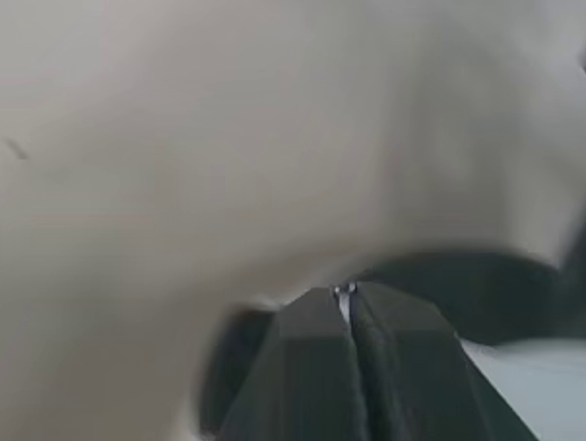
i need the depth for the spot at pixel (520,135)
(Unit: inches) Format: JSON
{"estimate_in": 9.4}

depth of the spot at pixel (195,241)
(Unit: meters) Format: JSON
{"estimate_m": 0.158}

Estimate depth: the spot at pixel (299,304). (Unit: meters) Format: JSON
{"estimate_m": 0.087}

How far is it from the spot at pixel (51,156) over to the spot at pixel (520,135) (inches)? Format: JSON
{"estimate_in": 5.8}

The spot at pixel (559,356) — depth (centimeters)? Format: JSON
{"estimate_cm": 10.7}

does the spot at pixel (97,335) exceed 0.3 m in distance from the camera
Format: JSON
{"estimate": false}

